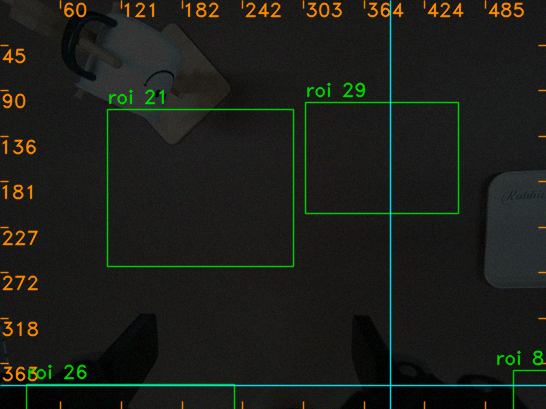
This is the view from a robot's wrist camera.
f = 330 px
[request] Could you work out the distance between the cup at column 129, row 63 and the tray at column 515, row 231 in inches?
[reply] about 26.8 in
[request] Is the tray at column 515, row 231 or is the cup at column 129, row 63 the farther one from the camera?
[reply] the tray
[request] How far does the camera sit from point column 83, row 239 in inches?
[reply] about 27.1 in
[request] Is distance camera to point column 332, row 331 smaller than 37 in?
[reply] yep
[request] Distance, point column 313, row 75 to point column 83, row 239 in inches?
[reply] about 22.5 in
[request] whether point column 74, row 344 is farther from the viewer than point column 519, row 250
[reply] yep
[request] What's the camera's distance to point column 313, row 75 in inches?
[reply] about 23.5 in
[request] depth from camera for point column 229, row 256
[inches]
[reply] about 26.2 in
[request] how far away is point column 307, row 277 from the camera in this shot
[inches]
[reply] about 25.9 in
